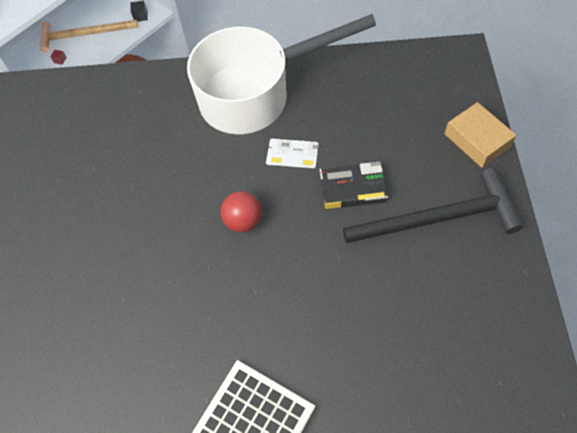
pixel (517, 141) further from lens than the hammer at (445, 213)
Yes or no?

yes

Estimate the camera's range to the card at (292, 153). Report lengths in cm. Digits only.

106.6

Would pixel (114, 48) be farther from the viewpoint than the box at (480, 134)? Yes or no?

yes

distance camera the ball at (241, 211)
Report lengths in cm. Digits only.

94.5

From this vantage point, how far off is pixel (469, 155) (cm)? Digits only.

104.3

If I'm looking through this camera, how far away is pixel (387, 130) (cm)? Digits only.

108.0

